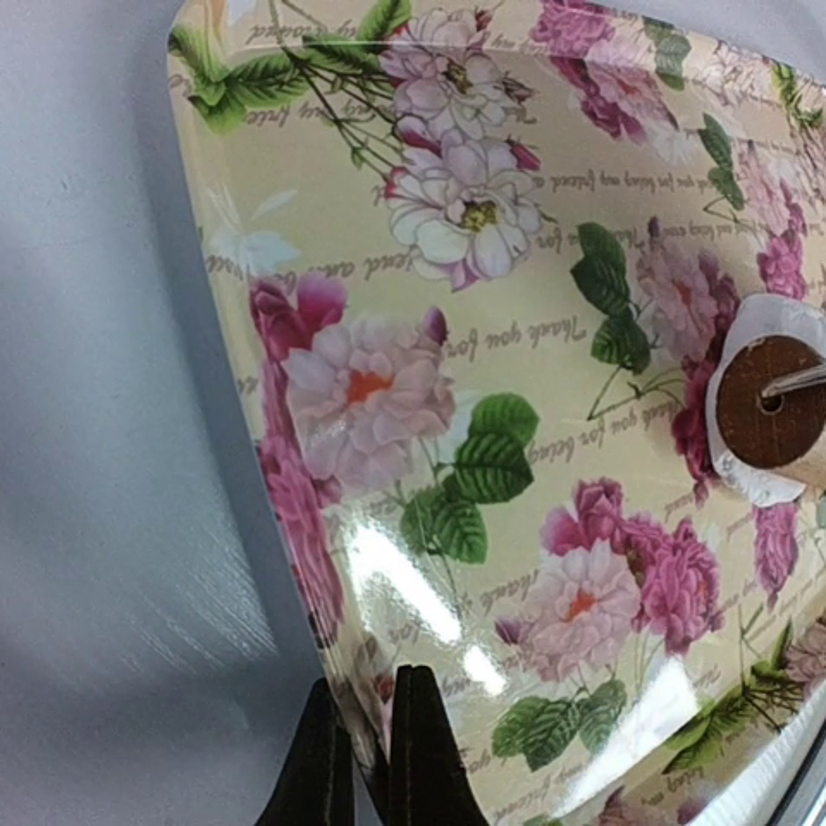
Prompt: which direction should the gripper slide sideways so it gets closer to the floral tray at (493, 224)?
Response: right

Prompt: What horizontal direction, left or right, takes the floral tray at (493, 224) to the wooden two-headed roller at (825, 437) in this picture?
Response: right

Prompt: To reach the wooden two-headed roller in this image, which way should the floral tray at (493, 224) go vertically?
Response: down

